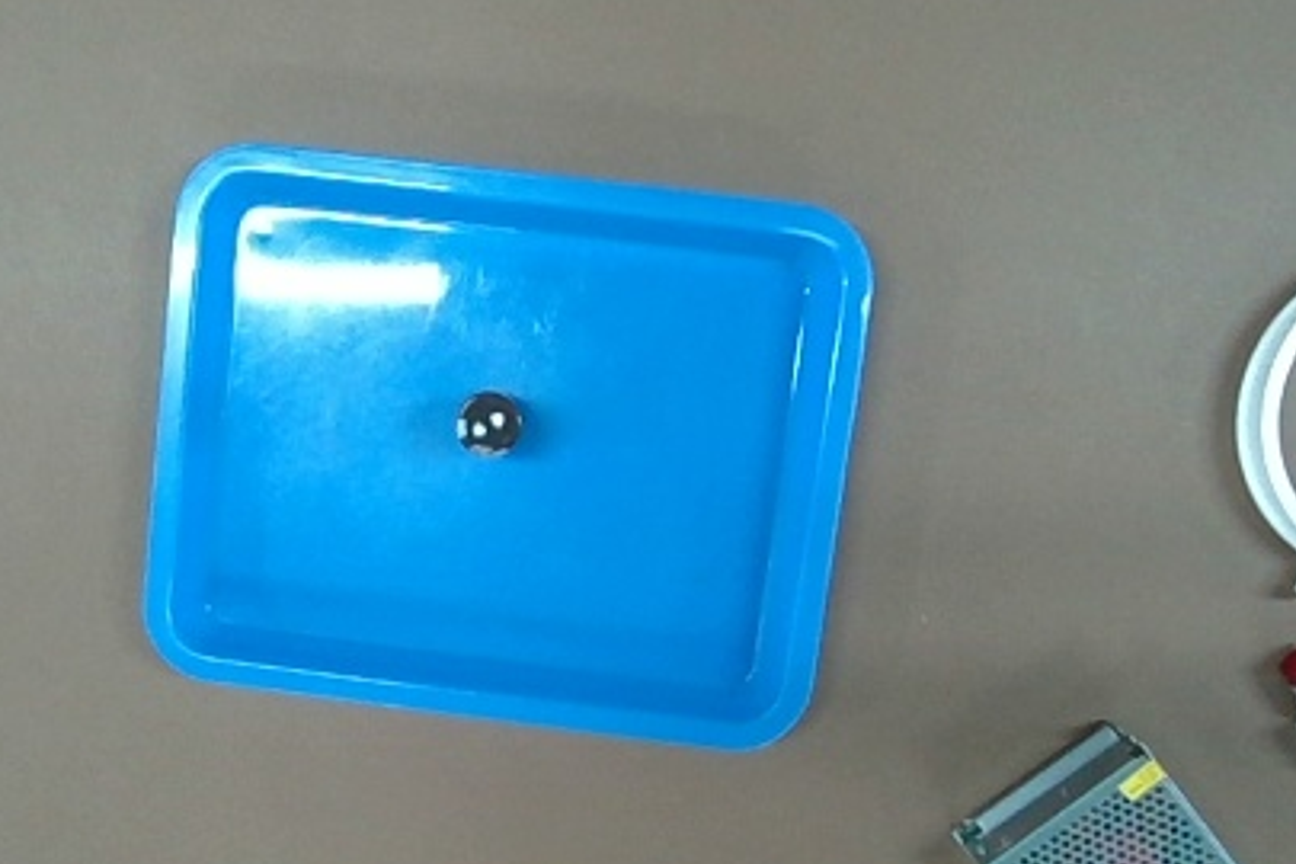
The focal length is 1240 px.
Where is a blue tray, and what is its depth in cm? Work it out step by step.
Location: (622, 574)
Edge pixels: (160, 404), (844, 485)
Span in the image = √((844 − 160)² + (485 − 404)²) = 689 px
Real span ≈ 33.4 cm
Depth = focal length × real span / span in the image = 1240 × 33.4 / 689 = 60.1 cm
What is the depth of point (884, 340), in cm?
61.4
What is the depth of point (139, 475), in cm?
64.1
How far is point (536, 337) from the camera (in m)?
0.622
